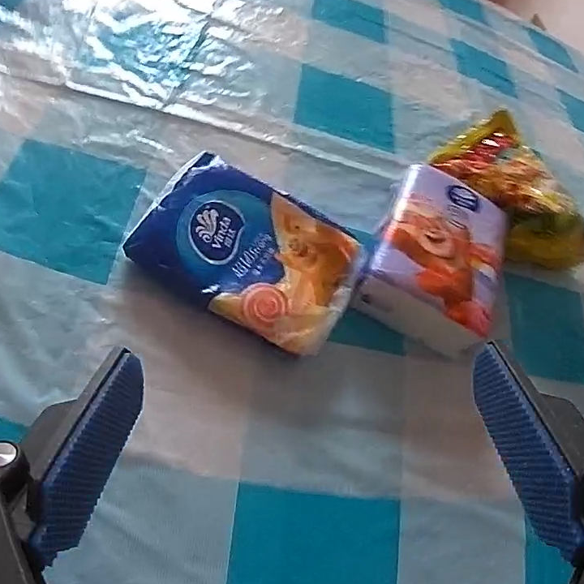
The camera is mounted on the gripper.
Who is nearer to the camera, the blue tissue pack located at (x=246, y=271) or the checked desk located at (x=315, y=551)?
the checked desk
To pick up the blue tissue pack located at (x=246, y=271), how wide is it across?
7.9 cm
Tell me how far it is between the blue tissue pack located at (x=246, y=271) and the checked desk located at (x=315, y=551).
9.8 cm
